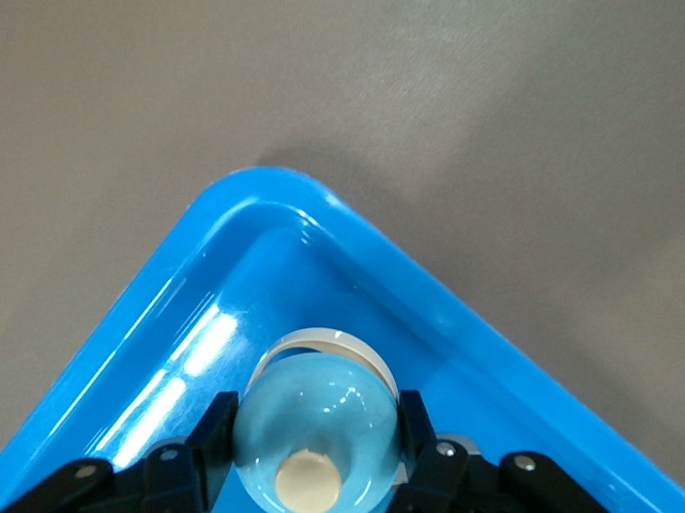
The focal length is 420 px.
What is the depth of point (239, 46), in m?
0.177
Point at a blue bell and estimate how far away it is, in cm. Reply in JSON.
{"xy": [315, 417], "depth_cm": 12.4}
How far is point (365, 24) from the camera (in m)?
0.173
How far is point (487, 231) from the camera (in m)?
0.184
